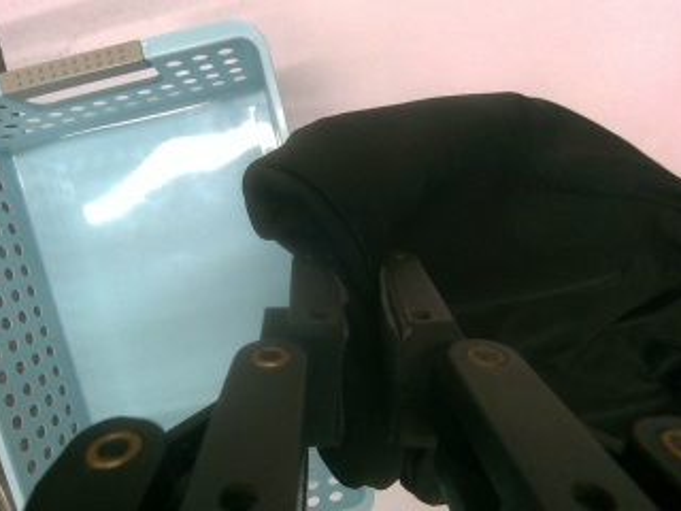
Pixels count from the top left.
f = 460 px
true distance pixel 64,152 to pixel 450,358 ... 334 mm
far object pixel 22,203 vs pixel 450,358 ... pixel 22,203
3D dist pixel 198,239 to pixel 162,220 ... 29 mm
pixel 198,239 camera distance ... 329 mm
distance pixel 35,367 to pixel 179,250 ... 122 mm
